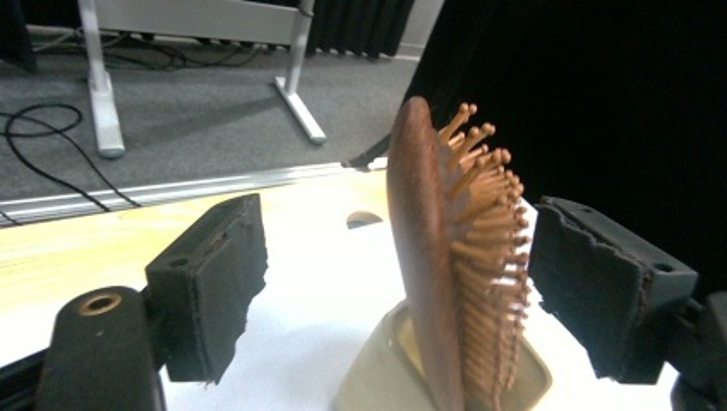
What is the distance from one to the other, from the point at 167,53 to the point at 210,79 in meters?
0.273

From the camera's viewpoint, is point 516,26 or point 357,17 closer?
point 516,26

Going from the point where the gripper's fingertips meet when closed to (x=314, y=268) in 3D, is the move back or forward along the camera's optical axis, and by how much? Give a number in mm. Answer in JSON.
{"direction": "forward", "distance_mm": 226}

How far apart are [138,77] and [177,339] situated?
6.028ft

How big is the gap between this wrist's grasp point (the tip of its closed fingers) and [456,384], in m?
0.075

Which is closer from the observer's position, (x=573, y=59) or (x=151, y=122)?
(x=573, y=59)

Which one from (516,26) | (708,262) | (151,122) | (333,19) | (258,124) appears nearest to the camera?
(708,262)

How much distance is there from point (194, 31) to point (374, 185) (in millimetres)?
1296

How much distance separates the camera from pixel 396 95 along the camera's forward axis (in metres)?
2.150

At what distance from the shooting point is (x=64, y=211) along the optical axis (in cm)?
103.4

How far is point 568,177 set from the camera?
1.165 m

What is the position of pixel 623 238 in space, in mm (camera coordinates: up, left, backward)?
(-7, -55, -78)

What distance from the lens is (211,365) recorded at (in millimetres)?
70

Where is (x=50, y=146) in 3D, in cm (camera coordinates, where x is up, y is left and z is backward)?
(19.1, 100.4, -118.4)

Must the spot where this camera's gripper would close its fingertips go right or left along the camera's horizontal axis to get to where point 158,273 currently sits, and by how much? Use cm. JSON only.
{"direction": "left", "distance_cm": 4.6}

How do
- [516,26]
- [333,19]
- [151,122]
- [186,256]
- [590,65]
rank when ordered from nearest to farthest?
[186,256]
[590,65]
[516,26]
[151,122]
[333,19]

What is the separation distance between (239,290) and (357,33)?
7.954 feet

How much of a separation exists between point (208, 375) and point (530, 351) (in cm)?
18.9

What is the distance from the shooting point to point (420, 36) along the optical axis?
2567 mm

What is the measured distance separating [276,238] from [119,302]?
292 millimetres

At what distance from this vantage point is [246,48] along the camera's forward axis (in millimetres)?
2017

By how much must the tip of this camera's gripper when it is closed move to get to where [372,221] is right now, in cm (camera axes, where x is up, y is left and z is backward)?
(-1.6, -0.1, -31.9)

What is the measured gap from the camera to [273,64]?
1.977 m

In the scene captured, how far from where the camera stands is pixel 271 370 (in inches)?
10.30

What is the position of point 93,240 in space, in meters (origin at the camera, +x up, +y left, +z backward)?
(-0.029, 0.228, -0.312)

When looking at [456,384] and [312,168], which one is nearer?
[456,384]

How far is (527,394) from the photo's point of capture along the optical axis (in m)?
0.199
